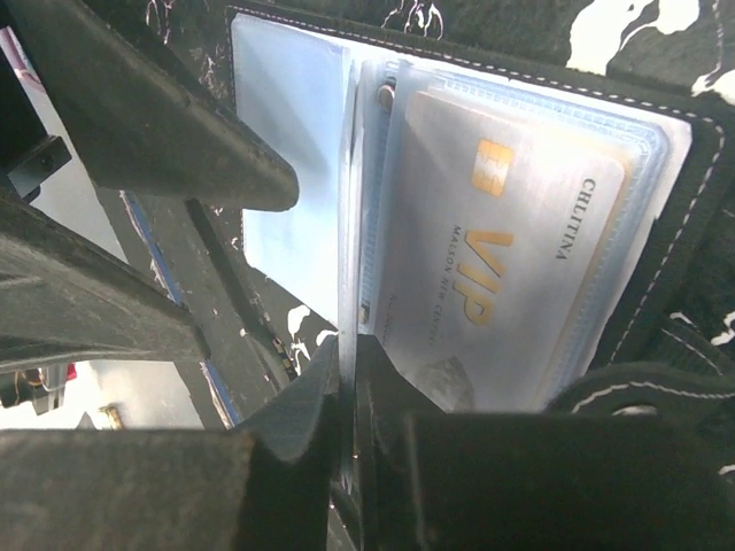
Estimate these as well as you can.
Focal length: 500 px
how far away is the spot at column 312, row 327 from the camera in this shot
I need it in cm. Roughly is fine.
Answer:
20
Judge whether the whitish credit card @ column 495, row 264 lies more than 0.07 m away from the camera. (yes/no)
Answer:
yes
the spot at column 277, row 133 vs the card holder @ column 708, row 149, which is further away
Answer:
spot at column 277, row 133
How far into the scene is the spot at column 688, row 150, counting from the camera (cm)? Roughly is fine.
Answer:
9
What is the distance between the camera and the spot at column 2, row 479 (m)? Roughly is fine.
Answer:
0.03
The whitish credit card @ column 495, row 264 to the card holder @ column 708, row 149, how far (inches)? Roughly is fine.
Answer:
2
